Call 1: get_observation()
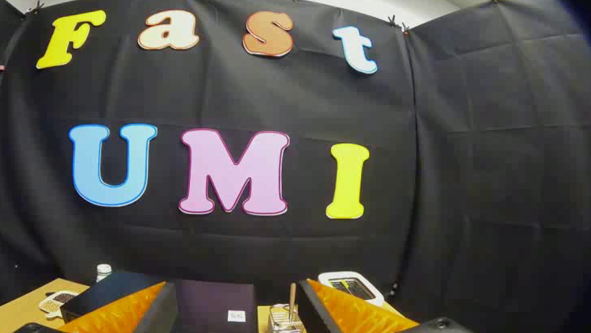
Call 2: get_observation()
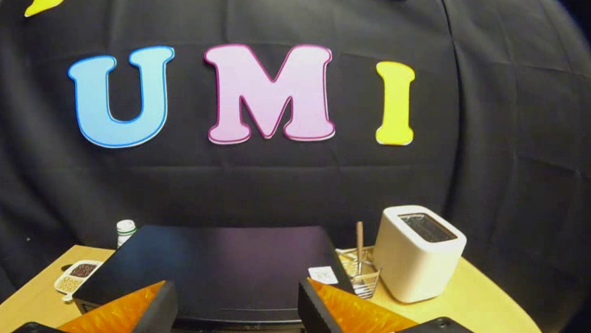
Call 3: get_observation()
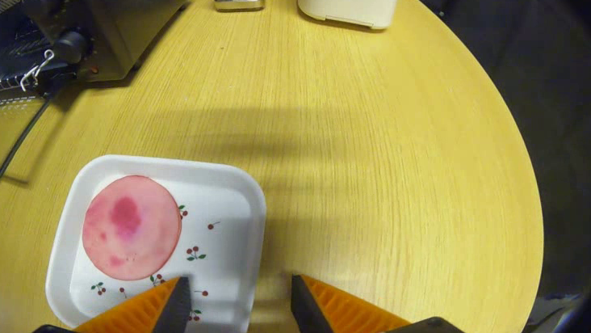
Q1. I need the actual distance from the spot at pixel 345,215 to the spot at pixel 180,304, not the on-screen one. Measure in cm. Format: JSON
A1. {"result_cm": 12.1}

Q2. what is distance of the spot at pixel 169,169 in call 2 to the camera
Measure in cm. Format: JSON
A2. {"result_cm": 65.6}

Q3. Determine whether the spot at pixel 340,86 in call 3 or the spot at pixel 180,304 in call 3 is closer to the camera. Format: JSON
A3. {"result": "spot at pixel 180,304 in call 3"}

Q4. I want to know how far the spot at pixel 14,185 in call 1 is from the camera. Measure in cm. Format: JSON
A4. {"result_cm": 55.5}

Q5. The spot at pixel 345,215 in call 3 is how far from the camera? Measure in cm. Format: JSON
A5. {"result_cm": 17.5}

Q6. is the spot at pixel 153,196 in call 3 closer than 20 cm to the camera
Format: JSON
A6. {"result": true}

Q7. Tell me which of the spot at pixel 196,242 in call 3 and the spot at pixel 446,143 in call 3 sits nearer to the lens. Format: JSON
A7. {"result": "spot at pixel 196,242 in call 3"}

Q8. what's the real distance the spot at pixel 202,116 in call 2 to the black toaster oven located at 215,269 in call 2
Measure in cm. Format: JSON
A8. {"result_cm": 50.3}

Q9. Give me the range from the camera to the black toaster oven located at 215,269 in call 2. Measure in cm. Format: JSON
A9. {"result_cm": 28.1}

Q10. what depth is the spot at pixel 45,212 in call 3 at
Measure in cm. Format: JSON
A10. {"result_cm": 14.8}

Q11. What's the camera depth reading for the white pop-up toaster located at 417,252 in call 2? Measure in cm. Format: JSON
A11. {"result_cm": 40.9}

